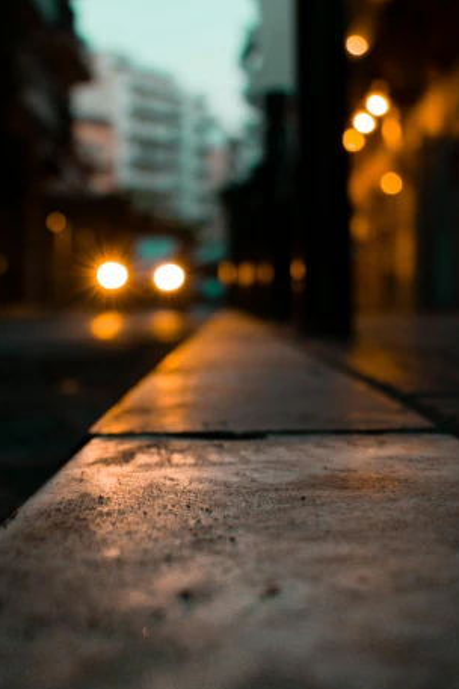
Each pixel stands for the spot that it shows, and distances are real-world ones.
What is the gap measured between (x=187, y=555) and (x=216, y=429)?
4.43 ft

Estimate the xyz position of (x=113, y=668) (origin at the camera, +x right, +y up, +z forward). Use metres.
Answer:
(-0.13, -0.37, 1.23)

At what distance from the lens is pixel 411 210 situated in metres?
24.9

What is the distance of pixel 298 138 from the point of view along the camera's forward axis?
926cm

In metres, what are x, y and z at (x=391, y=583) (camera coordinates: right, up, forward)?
(0.23, -0.34, 1.51)

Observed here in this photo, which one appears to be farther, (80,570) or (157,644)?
(80,570)

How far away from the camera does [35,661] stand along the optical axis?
1.25 metres

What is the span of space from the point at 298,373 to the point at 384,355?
1459mm

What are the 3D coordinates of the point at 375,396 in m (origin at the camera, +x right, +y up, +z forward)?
(0.56, -0.20, 4.04)

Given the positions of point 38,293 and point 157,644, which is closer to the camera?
point 157,644

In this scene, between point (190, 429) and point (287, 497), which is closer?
point (287, 497)

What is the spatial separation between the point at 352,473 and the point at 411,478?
0.44 feet

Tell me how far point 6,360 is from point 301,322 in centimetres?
292

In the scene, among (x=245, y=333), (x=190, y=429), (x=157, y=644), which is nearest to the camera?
(x=157, y=644)

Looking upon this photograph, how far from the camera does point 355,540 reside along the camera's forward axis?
1.75 meters

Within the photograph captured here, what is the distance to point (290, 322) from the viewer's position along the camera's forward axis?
524 inches

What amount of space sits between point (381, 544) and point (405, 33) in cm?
2350

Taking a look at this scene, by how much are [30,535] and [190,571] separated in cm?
35

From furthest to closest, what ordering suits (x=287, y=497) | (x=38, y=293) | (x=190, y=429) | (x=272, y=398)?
(x=38, y=293)
(x=272, y=398)
(x=190, y=429)
(x=287, y=497)

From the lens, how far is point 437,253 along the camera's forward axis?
74.0ft

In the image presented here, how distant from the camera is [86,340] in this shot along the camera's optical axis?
1020 cm

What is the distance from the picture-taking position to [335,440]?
2.82m

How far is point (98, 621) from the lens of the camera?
138 centimetres
